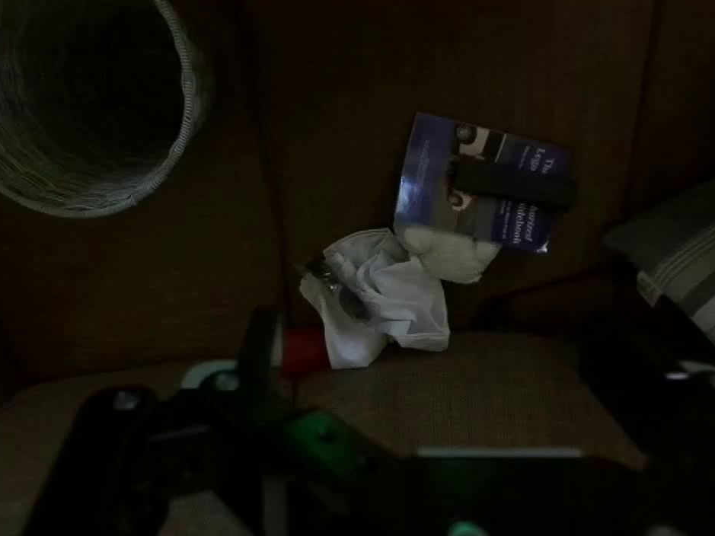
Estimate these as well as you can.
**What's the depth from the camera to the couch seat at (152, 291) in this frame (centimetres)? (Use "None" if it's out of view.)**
92.7 cm.

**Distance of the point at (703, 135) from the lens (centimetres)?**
77.7 cm.

